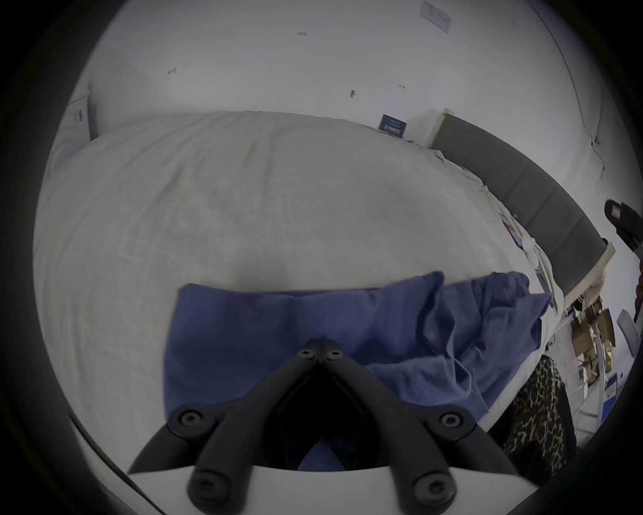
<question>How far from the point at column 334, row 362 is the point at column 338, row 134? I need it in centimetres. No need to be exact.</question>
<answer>62 centimetres.</answer>
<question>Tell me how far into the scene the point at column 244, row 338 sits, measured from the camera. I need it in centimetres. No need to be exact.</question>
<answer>11 centimetres.</answer>
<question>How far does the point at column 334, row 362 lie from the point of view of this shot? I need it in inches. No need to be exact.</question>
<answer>3 inches.</answer>
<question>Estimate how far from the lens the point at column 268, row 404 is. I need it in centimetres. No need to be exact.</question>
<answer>5 centimetres.</answer>
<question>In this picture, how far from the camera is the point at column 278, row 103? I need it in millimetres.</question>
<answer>745 millimetres.</answer>
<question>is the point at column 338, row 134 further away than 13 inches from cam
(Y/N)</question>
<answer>Y.</answer>
